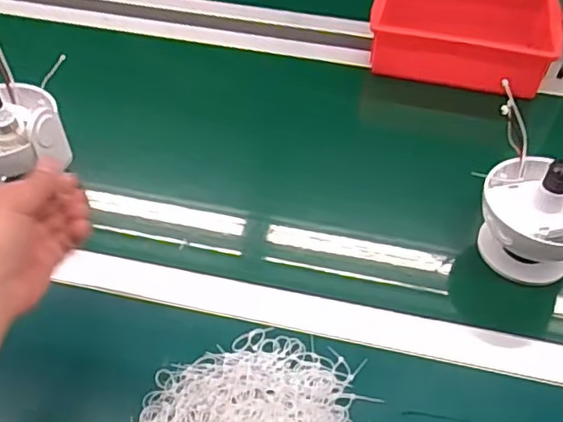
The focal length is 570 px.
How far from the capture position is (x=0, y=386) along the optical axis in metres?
0.479

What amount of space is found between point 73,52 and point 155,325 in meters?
0.732

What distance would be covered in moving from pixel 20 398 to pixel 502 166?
19.43 inches

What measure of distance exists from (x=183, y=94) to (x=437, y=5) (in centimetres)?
51.9

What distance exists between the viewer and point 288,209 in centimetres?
116.9

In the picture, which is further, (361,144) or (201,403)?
(361,144)

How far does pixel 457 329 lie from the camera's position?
0.645m

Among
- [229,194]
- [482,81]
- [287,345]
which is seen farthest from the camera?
[229,194]

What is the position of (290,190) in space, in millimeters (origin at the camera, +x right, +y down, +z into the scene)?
(19, -41, 1162)

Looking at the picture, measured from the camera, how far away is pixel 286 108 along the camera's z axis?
112.5 cm

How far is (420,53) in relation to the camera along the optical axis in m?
0.764

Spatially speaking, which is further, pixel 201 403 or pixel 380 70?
pixel 380 70

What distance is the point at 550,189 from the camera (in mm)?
515

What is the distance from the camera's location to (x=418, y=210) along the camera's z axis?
40.19 inches

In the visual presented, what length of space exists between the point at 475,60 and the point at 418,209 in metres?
0.335

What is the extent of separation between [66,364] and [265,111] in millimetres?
731

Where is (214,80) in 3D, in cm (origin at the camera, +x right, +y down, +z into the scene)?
(-13.1, -25.2, 113.9)

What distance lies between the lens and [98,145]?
1.183 meters

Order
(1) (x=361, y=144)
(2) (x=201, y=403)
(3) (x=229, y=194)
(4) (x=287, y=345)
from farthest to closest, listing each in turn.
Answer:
1. (3) (x=229, y=194)
2. (1) (x=361, y=144)
3. (4) (x=287, y=345)
4. (2) (x=201, y=403)

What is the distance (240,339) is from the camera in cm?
51.1

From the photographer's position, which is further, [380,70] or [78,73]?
[78,73]

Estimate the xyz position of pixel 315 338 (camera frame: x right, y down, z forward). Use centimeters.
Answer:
(3.0, 11.5, 51.0)

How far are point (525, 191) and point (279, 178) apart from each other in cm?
66.5
